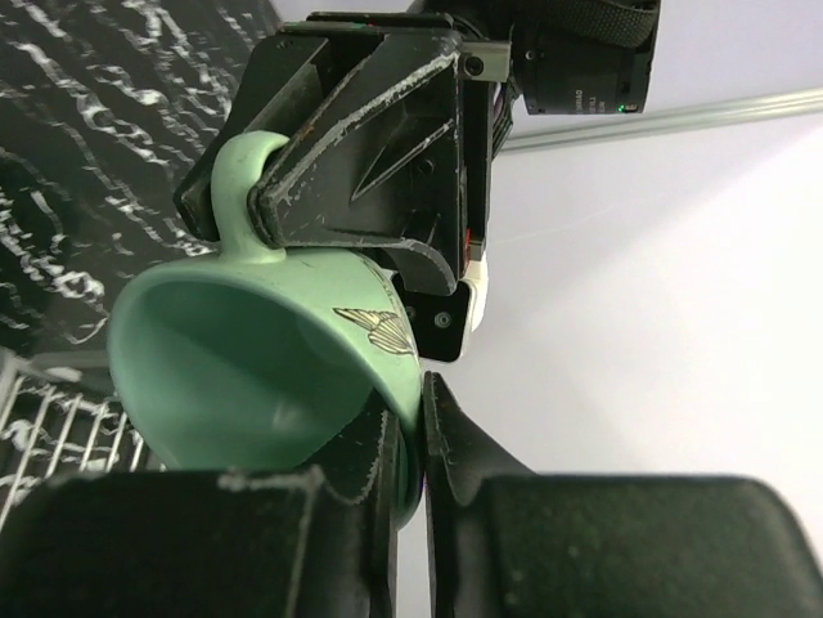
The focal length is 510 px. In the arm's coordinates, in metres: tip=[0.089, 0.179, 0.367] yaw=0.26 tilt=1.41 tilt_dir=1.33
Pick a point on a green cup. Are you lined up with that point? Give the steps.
Green cup: at (250, 350)
Spot straight below the gripper: (295, 383)
Gap right in the image: about -0.013 m
Gap up in the image: about 0.010 m
Image right, in the arm's axes = (cos(yaw), sin(yaw)) = (cos(0.26), sin(0.26)) = (0.966, 0.257)
Image up, in the arm's axes = (-sin(yaw), cos(yaw)) = (-0.257, 0.966)
Move = gap right * image right + gap up * image up = -0.013 * (0.966, 0.257) + 0.010 * (-0.257, 0.966) = (-0.015, 0.006) m
Goal = tip + move = (0.089, 0.179) + (-0.015, 0.006) = (0.074, 0.185) m
Distance to move = sqrt((-0.015)^2 + 0.006^2) = 0.016 m
Lined up (within 0.02 m)? 0.016 < 0.02, so yes
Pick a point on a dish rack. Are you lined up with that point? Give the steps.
Dish rack: at (64, 424)
Spot straight below the gripper: (295, 383)
Gap right in the image: about 0.165 m (measured parallel to the ground, though from here the point appears left of the landing spot)
Gap up in the image: about -0.020 m
Image right, in the arm's axes = (cos(yaw), sin(yaw)) = (cos(0.26), sin(0.26)) = (0.966, 0.257)
Image up, in the arm's axes = (-sin(yaw), cos(yaw)) = (-0.257, 0.966)
Move = gap right * image right + gap up * image up = 0.165 * (0.966, 0.257) + (-0.020) * (-0.257, 0.966) = (0.165, 0.023) m
Goal = tip + move = (0.089, 0.179) + (0.165, 0.023) = (0.254, 0.202) m
Distance to move = sqrt(0.165^2 + 0.023^2) = 0.167 m
Lined up (within 0.02 m)? 0.167 >= 0.02, so no
